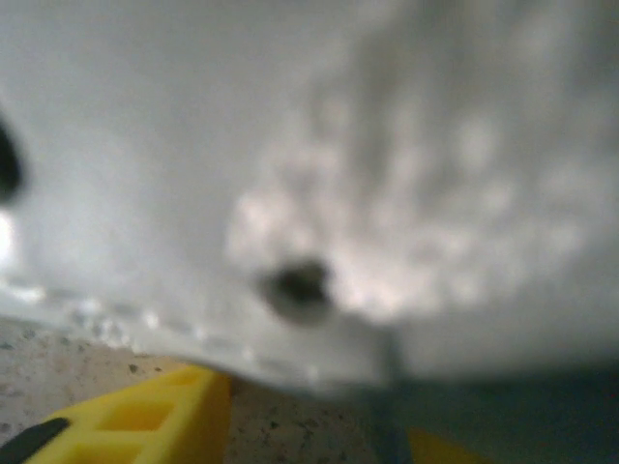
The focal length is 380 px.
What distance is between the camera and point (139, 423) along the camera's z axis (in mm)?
73

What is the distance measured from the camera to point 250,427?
0.098 meters

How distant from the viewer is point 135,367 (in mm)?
91

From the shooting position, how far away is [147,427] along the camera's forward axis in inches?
2.87

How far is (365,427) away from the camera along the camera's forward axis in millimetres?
102

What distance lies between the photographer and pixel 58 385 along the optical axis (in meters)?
0.089

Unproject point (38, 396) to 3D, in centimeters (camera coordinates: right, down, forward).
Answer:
(-6.5, 3.8, 8.9)

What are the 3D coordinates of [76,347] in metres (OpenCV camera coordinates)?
(-0.055, 0.026, 0.088)

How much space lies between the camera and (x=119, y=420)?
70mm

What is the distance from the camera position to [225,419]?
9.0cm

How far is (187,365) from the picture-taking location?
0.090 m

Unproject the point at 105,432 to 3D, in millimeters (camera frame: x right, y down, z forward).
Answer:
(-33, 31, 60)

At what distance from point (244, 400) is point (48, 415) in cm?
4.6
